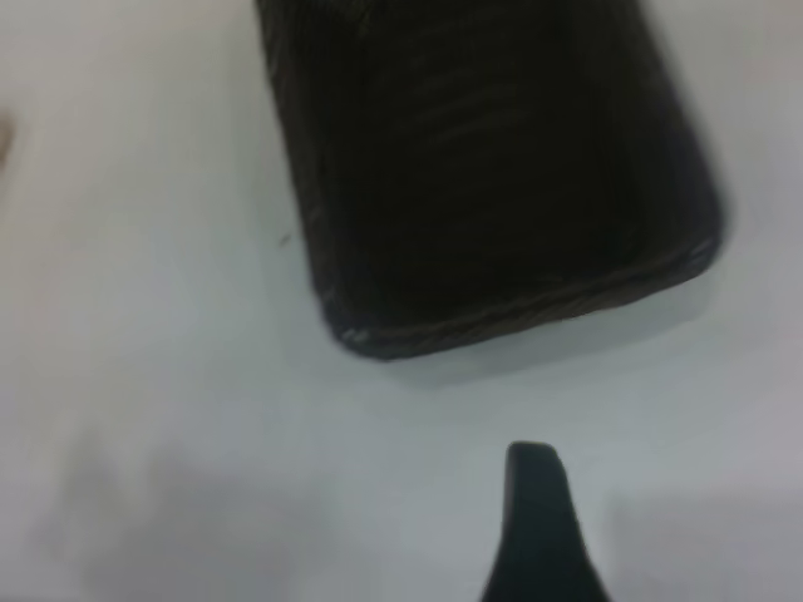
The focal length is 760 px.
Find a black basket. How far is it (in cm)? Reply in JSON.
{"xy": [489, 162], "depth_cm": 45.3}
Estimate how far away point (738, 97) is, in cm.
44.8
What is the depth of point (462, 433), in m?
0.432
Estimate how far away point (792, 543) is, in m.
0.378
